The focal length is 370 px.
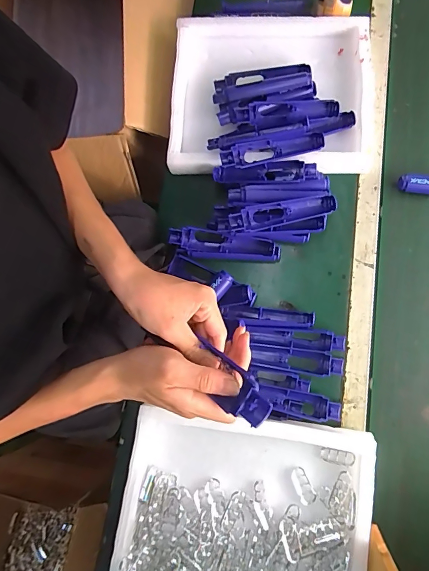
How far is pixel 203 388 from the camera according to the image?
349mm

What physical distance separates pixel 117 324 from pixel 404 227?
1.597 ft

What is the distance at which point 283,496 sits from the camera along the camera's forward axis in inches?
22.16

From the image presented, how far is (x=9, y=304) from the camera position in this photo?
36.6cm

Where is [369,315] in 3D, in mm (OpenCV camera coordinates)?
(262, 50, 591)

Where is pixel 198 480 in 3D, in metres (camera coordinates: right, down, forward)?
(-0.015, 0.288, 0.591)

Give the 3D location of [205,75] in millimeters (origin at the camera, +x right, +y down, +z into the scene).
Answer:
(-13, -401, 688)

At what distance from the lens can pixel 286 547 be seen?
0.546 m

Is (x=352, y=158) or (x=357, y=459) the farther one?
(x=352, y=158)

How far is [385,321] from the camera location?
607 millimetres

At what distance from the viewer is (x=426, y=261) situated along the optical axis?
584 mm

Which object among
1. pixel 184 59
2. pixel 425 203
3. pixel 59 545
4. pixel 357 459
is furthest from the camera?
pixel 59 545

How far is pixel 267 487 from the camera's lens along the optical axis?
0.568 metres

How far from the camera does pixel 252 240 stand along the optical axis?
2.033ft

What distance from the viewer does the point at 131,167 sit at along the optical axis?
0.699 m

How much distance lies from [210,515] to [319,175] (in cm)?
55.6

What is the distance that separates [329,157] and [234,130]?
176 mm

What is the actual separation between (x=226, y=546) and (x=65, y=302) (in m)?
0.426

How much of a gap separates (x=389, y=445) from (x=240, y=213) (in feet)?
1.443

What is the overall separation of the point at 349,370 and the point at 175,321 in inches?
14.13

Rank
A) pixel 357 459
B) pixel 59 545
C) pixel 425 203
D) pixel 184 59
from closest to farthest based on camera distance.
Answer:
pixel 357 459, pixel 425 203, pixel 184 59, pixel 59 545

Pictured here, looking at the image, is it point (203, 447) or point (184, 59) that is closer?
point (203, 447)
